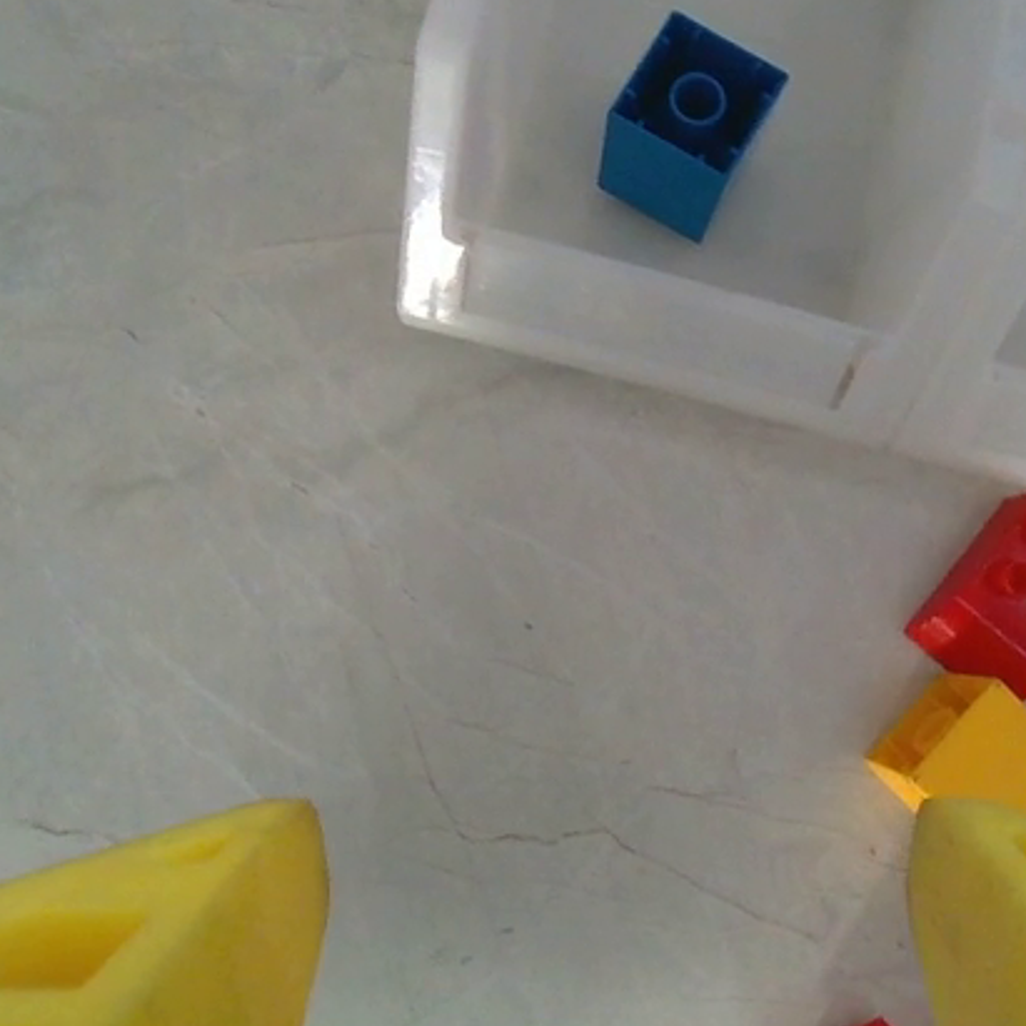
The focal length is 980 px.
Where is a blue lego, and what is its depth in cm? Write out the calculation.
Position in the image: (690, 123)
Opposite edges: (637, 208), (727, 41)
Apparent size = sqrt((727 - 637)^2 + (208 - 41)^2) = 190 px
Real size: about 4.6 cm
Depth = focal length * real size / apparent size = 980 * 4.6 / 190 = 23.7 cm
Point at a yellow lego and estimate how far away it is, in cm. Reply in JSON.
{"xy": [987, 755], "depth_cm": 22.3}
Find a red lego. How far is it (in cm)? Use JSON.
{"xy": [1019, 595], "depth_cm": 23.8}
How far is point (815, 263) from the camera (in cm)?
26.7
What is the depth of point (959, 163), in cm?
20.3
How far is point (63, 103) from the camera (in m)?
0.26
